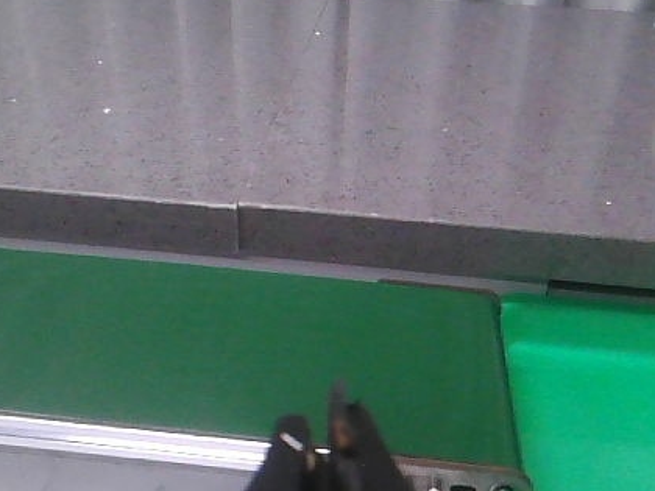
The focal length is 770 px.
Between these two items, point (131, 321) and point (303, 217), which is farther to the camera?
point (303, 217)

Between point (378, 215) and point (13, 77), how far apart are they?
41.4 cm

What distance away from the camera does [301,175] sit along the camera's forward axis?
22.81 inches

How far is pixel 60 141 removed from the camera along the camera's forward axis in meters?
0.613

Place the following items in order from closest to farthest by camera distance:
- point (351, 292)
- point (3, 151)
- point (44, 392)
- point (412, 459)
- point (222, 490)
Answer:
point (412, 459) < point (44, 392) < point (222, 490) < point (351, 292) < point (3, 151)

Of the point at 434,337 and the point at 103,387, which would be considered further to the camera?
the point at 434,337

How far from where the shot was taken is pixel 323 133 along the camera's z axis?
0.648m

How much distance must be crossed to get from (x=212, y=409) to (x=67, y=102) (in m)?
0.395

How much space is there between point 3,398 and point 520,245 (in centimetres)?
33.6

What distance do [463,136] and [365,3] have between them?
44.9 cm

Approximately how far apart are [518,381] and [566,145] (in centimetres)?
22.1

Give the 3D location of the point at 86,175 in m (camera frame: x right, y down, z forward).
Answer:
(-0.177, -0.052, 0.564)

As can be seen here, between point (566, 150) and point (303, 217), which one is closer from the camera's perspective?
point (303, 217)

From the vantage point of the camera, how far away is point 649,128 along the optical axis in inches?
26.97

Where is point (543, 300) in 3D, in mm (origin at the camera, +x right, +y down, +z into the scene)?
(155, 39, 554)

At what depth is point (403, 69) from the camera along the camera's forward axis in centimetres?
80.4

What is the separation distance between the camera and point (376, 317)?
1.539ft

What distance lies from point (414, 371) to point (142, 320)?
0.534 ft

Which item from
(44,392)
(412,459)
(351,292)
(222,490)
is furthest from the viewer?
(351,292)

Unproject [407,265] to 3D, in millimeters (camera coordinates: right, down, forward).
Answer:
(57, 14, 545)

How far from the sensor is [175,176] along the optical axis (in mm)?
567

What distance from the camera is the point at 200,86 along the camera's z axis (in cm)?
73.2

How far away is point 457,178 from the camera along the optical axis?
585 mm
